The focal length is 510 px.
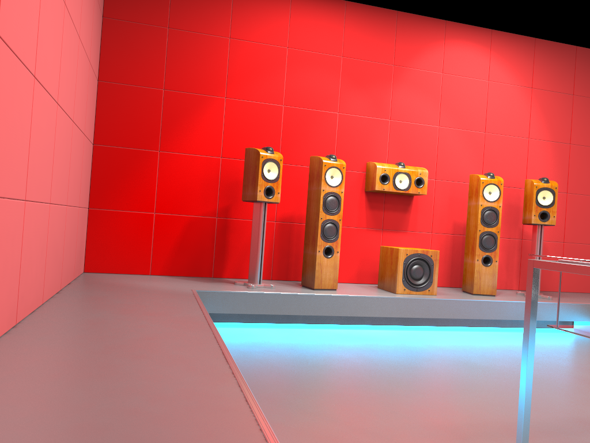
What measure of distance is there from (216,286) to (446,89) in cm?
284

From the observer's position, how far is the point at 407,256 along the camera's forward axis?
4.03 metres

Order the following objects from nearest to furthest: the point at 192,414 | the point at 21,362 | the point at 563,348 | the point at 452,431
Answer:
1. the point at 192,414
2. the point at 21,362
3. the point at 452,431
4. the point at 563,348

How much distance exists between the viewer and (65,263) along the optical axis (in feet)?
10.3

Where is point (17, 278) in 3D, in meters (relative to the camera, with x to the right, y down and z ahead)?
(-1.10, 0.23, 2.02)

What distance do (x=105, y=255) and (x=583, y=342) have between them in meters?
3.73

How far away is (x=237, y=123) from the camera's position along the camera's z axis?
14.0 feet

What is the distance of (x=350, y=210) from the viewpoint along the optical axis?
14.9 feet

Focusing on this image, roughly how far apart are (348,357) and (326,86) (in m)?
2.52

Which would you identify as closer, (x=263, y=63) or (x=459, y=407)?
(x=459, y=407)

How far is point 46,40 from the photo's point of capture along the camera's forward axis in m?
2.21

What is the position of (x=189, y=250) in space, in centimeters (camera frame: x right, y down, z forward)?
(-87, 23, 419)

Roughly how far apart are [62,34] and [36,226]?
988 mm

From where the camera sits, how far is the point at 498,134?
16.3 ft

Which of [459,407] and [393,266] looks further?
[393,266]

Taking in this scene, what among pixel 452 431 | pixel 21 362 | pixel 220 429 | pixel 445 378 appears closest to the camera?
pixel 220 429

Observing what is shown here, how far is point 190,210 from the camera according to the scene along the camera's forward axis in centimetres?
419

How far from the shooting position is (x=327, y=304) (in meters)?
3.67

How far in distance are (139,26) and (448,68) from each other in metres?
2.78

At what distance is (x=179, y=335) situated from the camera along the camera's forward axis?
2064mm

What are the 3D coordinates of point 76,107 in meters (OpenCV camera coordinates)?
(-1.32, -0.69, 3.09)

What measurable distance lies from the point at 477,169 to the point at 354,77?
1.49 meters

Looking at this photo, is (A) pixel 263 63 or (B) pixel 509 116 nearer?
(A) pixel 263 63
